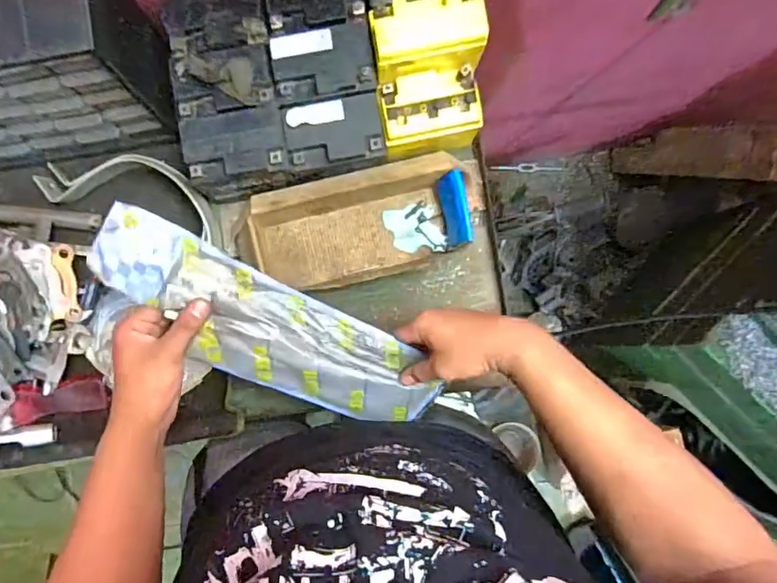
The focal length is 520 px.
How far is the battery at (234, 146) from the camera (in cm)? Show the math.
Opposite edges: (182, 158), (285, 139)
True size ≈ 12.5 cm
Apparent size = sqrt((285 - 182)^2 + (158 - 139)^2) = 105 px
Depth = focal length * true size / apparent size = 520 * 12.5 / 105 = 61.9 cm
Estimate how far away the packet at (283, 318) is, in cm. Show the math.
Opposite edges: (91, 244), (422, 414)
True size ≈ 37.0 cm
Apparent size = sqrt((422 - 91)^2 + (414 - 244)^2) = 372 px
Depth = focal length * true size / apparent size = 520 * 37.0 / 372 = 51.7 cm
